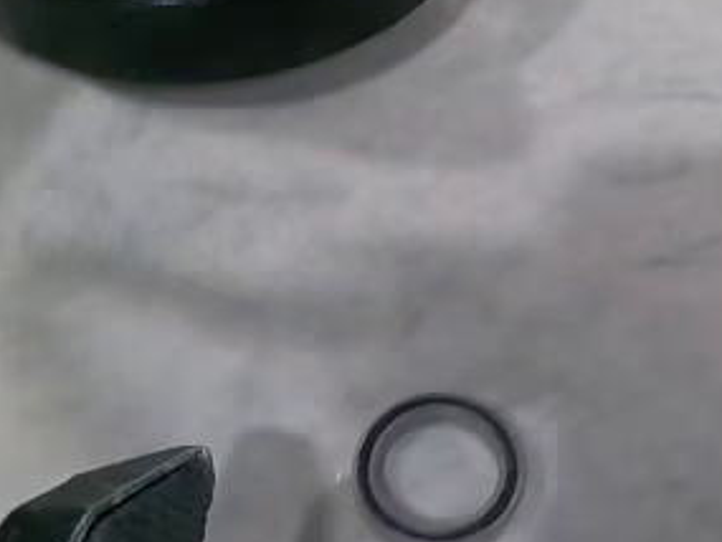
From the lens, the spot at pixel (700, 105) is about 140 millimeters away.
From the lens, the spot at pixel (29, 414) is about 123 millimeters away.
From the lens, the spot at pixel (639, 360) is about 119 millimeters away.
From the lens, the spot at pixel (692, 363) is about 118 millimeters away.
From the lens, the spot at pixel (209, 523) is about 112 millimeters away.
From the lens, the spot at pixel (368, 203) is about 136 millimeters away.
